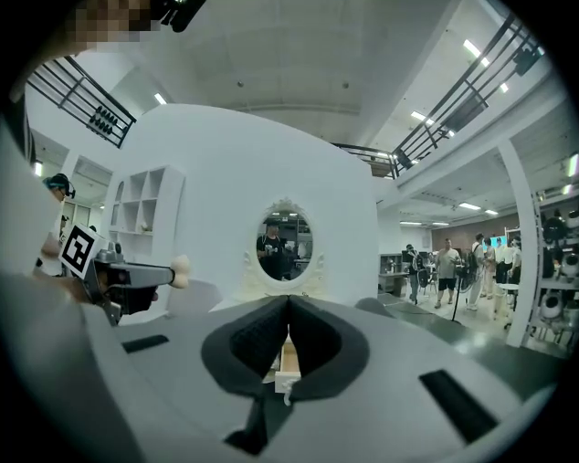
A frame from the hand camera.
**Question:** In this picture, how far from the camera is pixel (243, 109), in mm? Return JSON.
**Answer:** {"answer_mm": 3773}

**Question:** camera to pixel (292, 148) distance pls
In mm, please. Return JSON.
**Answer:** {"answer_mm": 1174}

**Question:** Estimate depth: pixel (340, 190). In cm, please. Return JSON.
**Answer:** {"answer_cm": 112.8}

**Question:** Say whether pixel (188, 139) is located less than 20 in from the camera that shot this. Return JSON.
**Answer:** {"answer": false}

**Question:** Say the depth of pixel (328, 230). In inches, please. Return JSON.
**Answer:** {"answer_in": 42.6}

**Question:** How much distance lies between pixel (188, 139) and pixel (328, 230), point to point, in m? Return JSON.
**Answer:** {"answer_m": 1.835}

